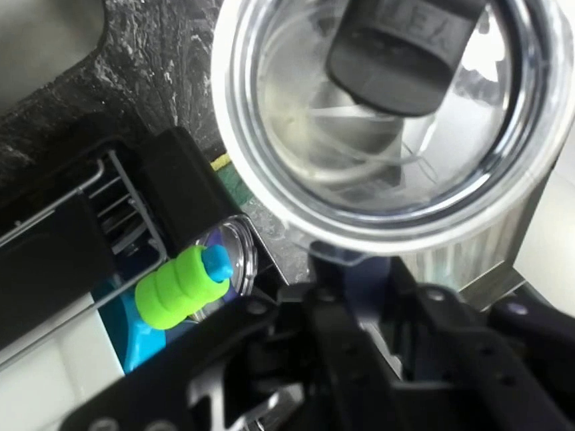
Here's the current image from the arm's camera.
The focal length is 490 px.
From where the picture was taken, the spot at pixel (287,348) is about 0.121 m away.
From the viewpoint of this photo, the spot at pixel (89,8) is 0.365 m away.
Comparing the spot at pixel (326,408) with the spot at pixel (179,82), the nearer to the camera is the spot at pixel (326,408).
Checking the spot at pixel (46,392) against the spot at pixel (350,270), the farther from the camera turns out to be the spot at pixel (46,392).
